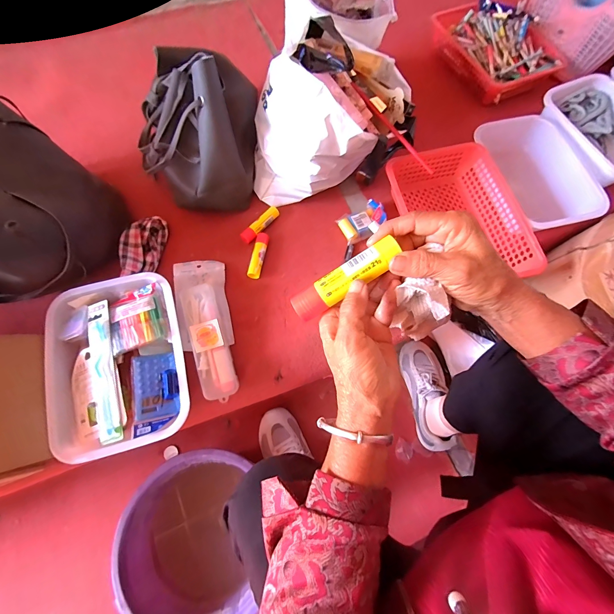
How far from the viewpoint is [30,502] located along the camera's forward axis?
63.0 cm

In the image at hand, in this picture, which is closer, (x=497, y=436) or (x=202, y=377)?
(x=497, y=436)

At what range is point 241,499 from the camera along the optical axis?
28.3 centimetres

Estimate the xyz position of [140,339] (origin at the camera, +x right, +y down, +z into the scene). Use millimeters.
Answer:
(-282, 55, 500)

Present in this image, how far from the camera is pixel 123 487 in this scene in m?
0.67

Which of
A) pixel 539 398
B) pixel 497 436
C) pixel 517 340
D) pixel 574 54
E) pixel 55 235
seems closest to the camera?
pixel 517 340

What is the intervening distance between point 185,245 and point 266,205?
0.20 m

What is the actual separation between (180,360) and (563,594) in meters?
0.50

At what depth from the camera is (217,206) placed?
0.63 meters

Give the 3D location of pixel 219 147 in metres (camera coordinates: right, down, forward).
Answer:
(-0.164, -0.301, 0.557)

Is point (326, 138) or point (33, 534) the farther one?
point (33, 534)

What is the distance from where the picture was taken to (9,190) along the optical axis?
478 millimetres

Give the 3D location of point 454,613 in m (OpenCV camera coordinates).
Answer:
(0.096, 0.201, 0.193)

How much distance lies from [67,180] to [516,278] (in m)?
0.71

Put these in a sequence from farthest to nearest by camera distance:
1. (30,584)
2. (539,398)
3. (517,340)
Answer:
(30,584) → (539,398) → (517,340)

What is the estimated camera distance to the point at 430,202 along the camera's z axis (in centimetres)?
69.6

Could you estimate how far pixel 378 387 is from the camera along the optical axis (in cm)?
22.8

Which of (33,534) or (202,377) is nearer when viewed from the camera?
(202,377)

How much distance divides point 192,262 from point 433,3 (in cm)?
141.2

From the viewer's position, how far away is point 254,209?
67.8 centimetres

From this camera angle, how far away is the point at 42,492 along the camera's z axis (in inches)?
24.74

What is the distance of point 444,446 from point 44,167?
92.7cm

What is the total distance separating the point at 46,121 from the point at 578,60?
4.666ft
